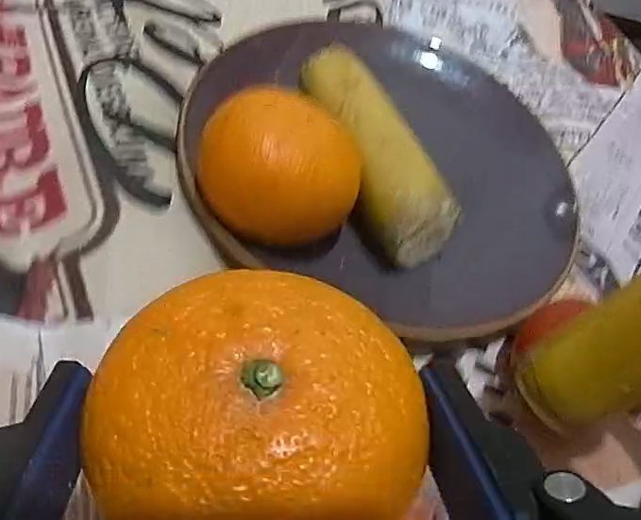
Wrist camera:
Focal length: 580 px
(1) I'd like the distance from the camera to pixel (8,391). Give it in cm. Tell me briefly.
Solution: That's 16.9 cm.
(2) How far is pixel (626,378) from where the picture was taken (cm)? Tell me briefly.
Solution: Looks like 15.5 cm.
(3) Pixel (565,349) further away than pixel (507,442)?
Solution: yes
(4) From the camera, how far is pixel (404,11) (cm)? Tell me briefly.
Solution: 37.8 cm, roughly.
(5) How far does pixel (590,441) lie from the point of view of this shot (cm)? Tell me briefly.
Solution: It's 21.8 cm away.
